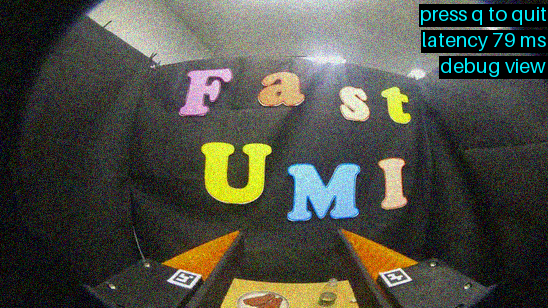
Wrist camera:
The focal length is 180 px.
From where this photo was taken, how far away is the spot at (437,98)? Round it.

0.74 meters

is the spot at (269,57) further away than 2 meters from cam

no

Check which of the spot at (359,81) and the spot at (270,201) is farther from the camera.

the spot at (359,81)

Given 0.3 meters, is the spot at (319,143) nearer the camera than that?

no

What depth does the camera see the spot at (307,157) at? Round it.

0.81 meters

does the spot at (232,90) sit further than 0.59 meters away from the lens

yes

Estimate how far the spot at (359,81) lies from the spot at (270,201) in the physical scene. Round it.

0.87 meters

